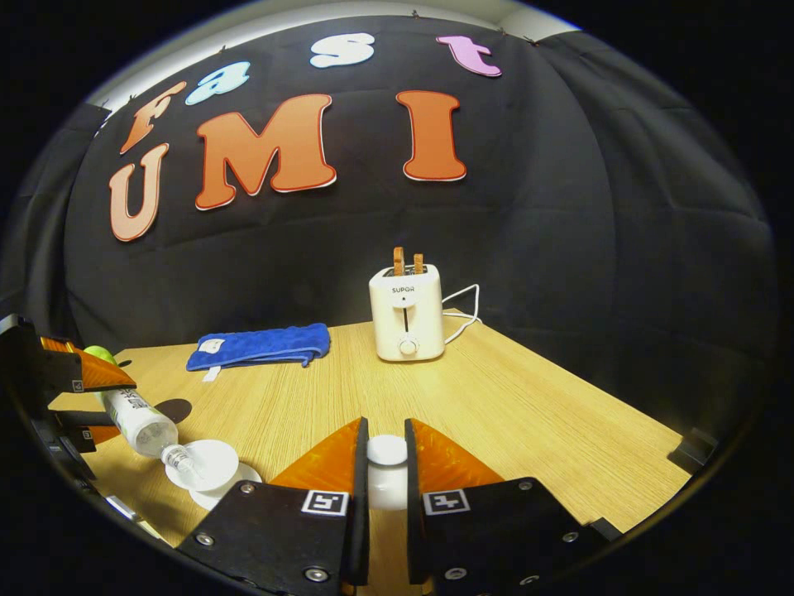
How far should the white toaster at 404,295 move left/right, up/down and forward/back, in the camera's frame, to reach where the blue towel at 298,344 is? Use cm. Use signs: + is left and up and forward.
[+21.6, -11.5, +11.4]
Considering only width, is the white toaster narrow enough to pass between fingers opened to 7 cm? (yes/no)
no
